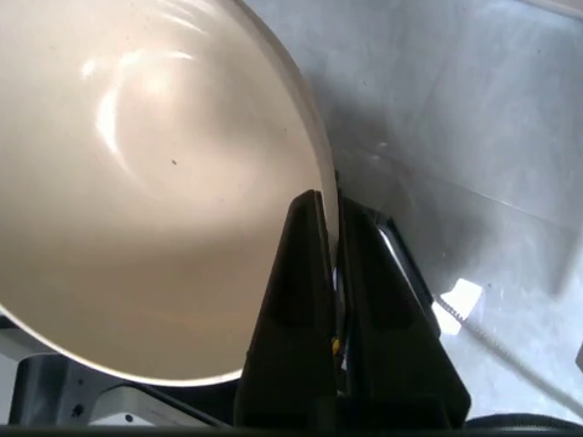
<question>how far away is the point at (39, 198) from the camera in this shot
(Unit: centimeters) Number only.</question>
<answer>17.5</answer>
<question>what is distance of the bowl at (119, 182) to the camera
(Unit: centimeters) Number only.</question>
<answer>18.4</answer>
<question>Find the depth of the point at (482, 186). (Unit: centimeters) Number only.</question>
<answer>61.2</answer>
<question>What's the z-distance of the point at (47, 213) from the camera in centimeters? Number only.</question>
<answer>17.7</answer>
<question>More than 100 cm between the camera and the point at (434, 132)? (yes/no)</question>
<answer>No.</answer>
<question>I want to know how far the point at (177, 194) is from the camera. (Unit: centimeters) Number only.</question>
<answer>18.1</answer>
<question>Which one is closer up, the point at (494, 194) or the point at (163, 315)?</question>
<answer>point at (163, 315)</answer>
